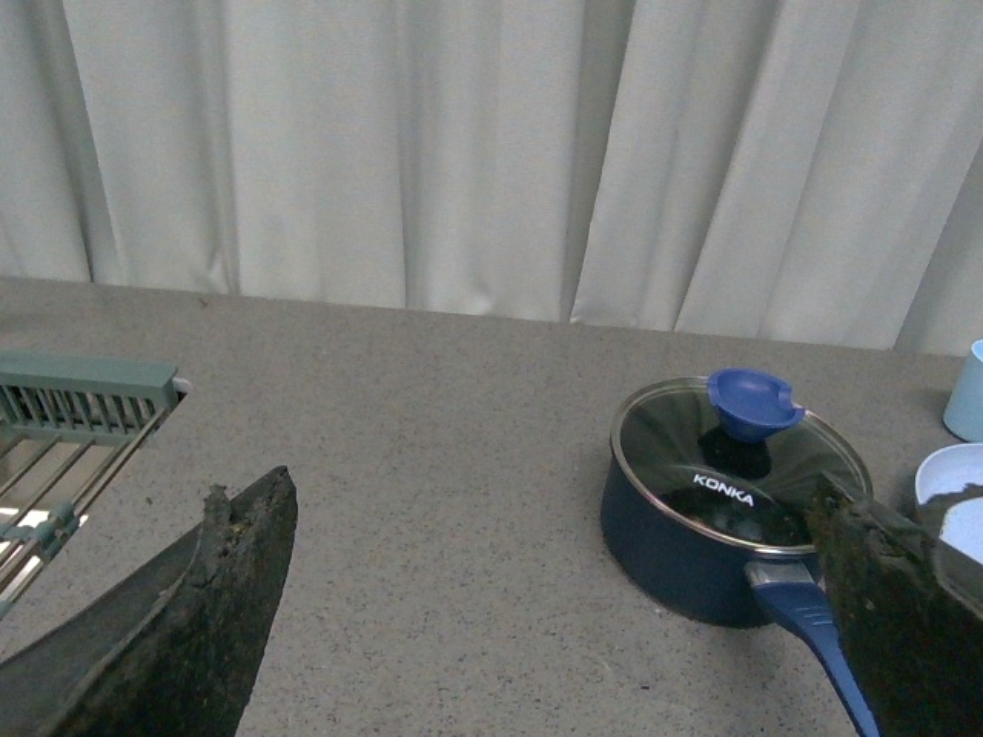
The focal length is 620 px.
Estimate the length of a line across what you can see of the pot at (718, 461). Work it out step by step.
True size ≈ 16.0 cm
Opposite edges: (713, 624), (838, 434)
Apparent size = √((838 - 713)² + (624 - 434)²) = 227 px
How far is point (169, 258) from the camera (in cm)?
71.8
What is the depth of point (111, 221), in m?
0.687
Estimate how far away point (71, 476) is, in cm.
55.5
